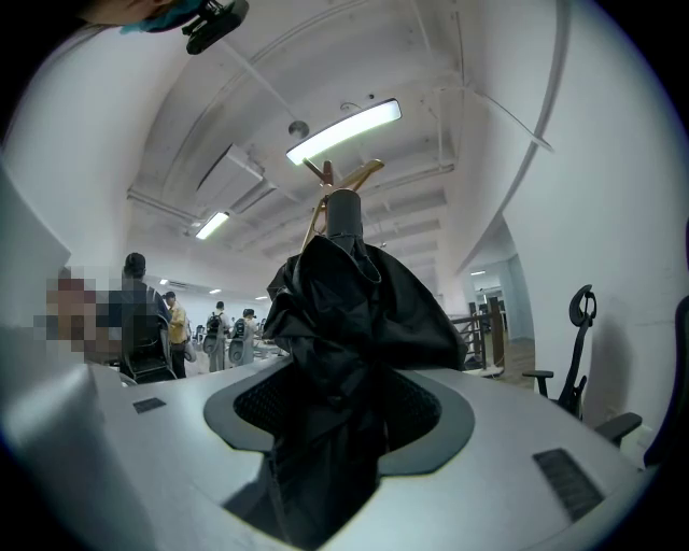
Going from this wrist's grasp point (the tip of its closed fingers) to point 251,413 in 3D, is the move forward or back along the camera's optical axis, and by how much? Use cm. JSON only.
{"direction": "back", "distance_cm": 4.4}

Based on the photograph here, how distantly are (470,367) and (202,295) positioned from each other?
635.9cm

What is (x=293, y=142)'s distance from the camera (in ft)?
5.334

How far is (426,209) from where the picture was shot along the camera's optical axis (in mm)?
3217

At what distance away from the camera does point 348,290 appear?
0.324ft

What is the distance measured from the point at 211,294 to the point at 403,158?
540.6 cm

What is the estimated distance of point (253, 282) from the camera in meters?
4.182

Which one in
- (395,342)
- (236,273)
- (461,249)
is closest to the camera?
(395,342)

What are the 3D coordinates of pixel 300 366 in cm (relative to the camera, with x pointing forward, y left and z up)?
(9.3, 2.7, -5.7)

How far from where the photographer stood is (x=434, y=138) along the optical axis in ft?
5.612

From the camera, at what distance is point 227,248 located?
12.420 ft

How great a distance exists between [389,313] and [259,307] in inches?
201.13

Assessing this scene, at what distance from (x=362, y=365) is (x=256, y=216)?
362.6 cm

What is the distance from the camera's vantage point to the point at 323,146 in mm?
1360

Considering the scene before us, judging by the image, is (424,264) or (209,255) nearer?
(209,255)

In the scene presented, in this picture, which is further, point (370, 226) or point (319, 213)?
point (370, 226)

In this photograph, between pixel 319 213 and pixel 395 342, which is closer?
pixel 395 342

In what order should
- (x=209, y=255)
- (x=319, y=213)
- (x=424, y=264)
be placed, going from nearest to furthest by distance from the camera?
(x=319, y=213) → (x=209, y=255) → (x=424, y=264)

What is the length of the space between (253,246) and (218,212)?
222.9 centimetres

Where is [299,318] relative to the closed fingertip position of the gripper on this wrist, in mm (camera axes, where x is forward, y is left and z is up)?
(-10, 20, 27)

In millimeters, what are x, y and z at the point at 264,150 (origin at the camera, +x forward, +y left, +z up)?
(1624, 998, 1575)

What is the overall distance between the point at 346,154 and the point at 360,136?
33.6 cm

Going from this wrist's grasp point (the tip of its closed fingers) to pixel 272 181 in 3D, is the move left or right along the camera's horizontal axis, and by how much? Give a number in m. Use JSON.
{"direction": "left", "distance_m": 0.847}

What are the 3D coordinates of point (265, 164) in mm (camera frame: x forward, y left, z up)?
(1837, 1068, 1518)

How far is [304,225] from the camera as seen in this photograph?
11.288ft

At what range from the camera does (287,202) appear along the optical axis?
277.5cm

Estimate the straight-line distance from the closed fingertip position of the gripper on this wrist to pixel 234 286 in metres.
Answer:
4.691
